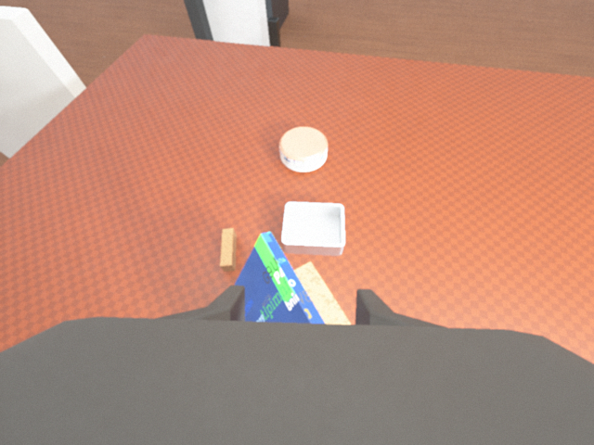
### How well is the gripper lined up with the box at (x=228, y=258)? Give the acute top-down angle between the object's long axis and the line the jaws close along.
About 83°

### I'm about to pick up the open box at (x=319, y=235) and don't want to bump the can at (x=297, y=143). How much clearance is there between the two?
About 8.5 cm

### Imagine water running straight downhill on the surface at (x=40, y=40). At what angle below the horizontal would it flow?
About 90°

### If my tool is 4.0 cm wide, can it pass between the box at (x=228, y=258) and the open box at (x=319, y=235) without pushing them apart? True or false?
True

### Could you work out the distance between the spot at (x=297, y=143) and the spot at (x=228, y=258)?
About 23.1 cm

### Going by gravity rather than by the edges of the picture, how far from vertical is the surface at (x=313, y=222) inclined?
About 90°

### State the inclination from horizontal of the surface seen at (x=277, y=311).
About 59°

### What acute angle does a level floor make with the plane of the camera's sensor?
About 31°

